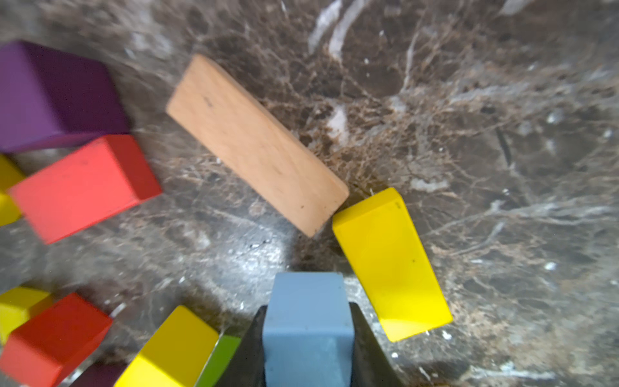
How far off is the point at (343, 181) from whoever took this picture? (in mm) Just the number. 99
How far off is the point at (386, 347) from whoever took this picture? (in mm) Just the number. 121
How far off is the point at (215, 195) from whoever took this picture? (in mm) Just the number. 107
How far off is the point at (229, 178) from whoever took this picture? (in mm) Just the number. 104
